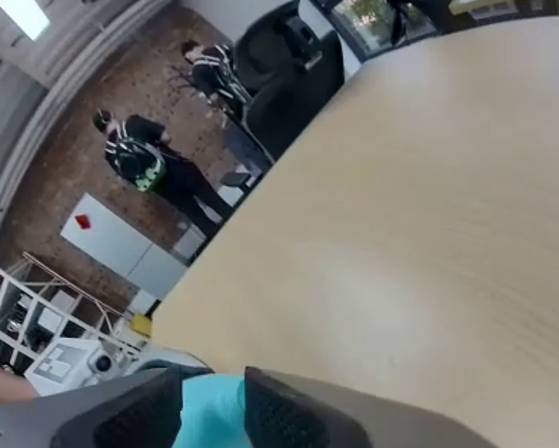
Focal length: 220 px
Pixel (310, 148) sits 493mm from the camera.
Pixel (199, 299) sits 379mm from the camera.
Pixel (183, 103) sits 2370mm from the camera.
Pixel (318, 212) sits 330mm from the camera.
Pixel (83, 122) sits 1805mm from the camera.
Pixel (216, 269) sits 413mm from the camera.
